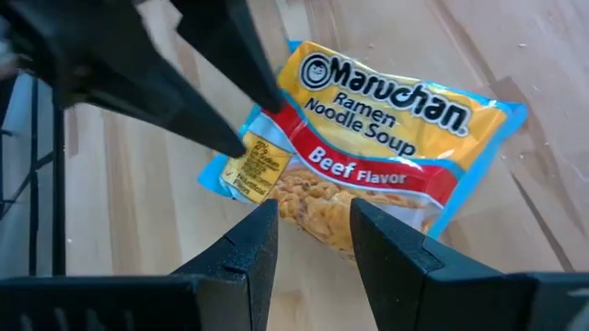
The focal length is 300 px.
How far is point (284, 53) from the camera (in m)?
0.229
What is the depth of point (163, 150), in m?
0.262
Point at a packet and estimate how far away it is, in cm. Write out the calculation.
Position in the image: (387, 139)
Endpoints: (318, 238), (396, 76)
Size in pixels = √((396 - 318)² + (238 - 76)²) = 180 px
Real size ≈ 9.5 cm
Distance = focal length × real size / size in pixels = 300 × 9.5 / 180 = 15.8 cm
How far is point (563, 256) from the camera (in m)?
0.139
